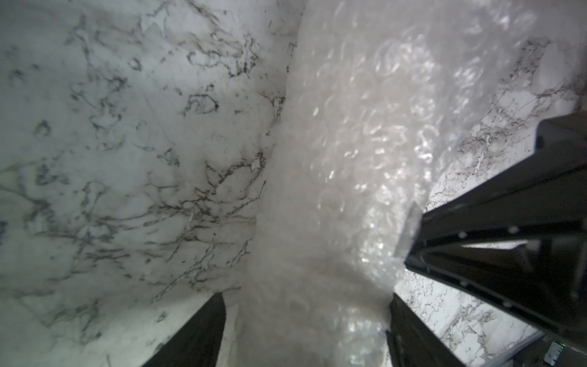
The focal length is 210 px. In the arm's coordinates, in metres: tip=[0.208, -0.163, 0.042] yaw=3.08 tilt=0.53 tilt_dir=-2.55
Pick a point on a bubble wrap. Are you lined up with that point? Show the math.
Bubble wrap: pixel (398, 66)
Spot straight below the gripper: (276, 267)
Offset right in the image ~ 0.024 m
Offset up in the image ~ 0.091 m
Image right, in the arm's axes = (cos(yaw), sin(yaw)) = (cos(3.08), sin(3.08)) = (-0.998, 0.062)
Image up, in the arm's axes = (-sin(yaw), cos(yaw)) = (-0.062, -0.998)
Move = offset right * image right + offset up * image up = 0.024 * (-0.998, 0.062) + 0.091 * (-0.062, -0.998) = (-0.030, -0.089) m
New position = tip + move = (0.208, -0.163) + (-0.030, -0.089) = (0.178, -0.252) m
Distance to move = sqrt((-0.030)**2 + (-0.089)**2) = 0.094 m
Lined up (within 0.02 m)? 0.094 >= 0.02, so no
